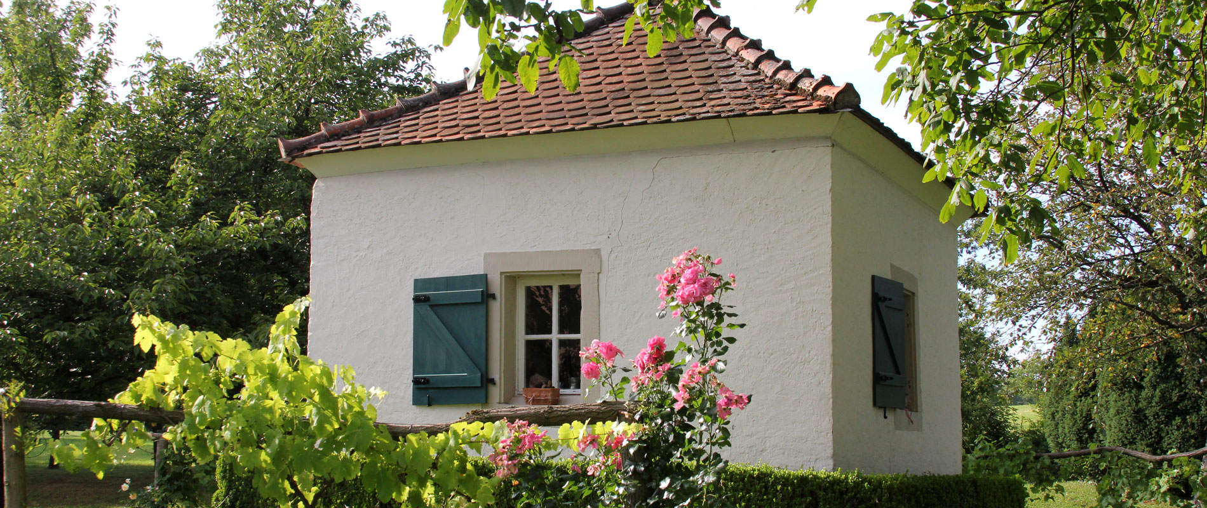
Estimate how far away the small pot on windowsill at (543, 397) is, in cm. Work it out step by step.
Edge pixels: (523, 396), (559, 396)
Real size ≈ 31.7 cm
Size in pixels = 559 - 523 = 36 px
Focal length ≈ 860 px
Depth = focal length * real size / size in pixels = 860 * 31.7 / 36 = 757.3 cm
